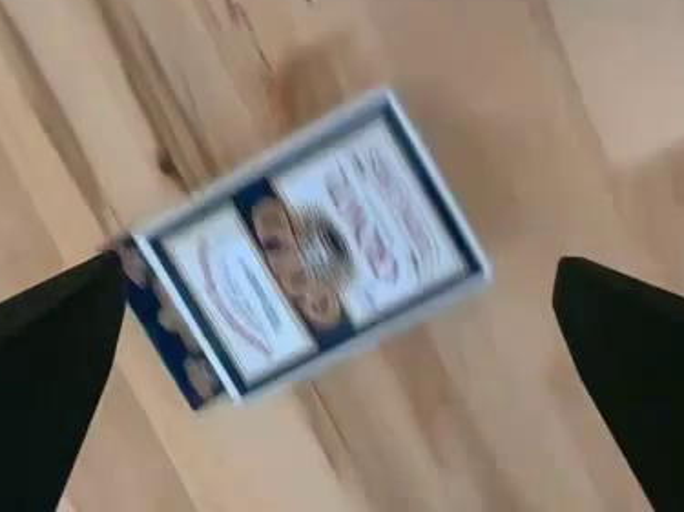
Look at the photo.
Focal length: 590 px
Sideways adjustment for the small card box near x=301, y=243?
0.7 centimetres left

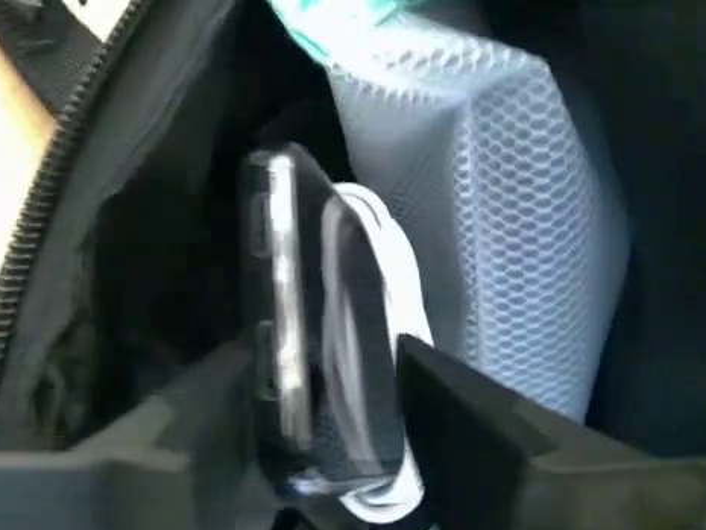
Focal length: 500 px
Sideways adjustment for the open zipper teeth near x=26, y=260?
5.7 centimetres left

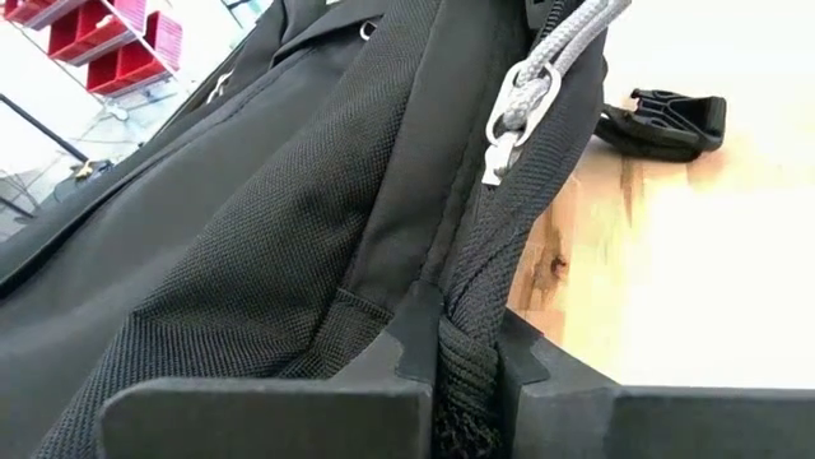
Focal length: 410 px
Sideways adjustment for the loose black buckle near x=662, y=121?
10.0 centimetres right

